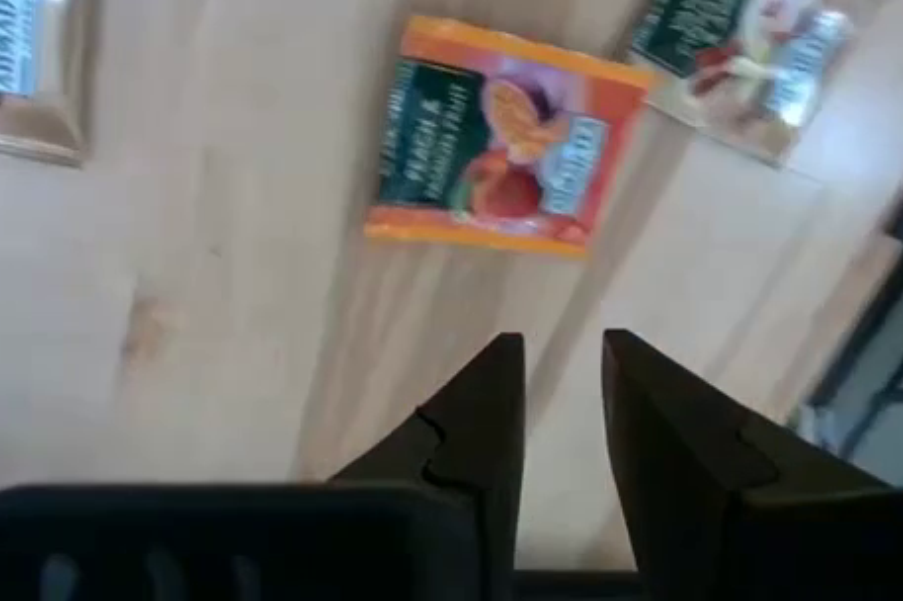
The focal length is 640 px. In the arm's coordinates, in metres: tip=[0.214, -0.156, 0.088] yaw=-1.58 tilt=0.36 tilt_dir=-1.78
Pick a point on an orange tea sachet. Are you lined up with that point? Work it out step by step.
Orange tea sachet: pixel (500, 139)
Going straight down, the gripper lands at: (431, 192)
Gap right in the image ≈ 0.022 m
Gap up in the image ≈ 0.014 m
Image right, in the arm's axes = (cos(yaw), sin(yaw)) = (cos(-1.58), sin(-1.58)) = (-0.009, -1.000)
Image up, in the arm's axes = (-sin(yaw), cos(yaw)) = (1.000, -0.009)
Move = gap right × image right + gap up × image up = 0.022 × (-0.009, -1.000) + 0.014 × (1.000, -0.009) = (0.014, -0.022) m
Target = tip + move = (0.214, -0.156) + (0.014, -0.022) = (0.228, -0.178) m
Length of the move = √(0.014² + (-0.022)²) = 0.026 m
Lined up (within 0.02 m)? 0.026 ≥ 0.02, so no
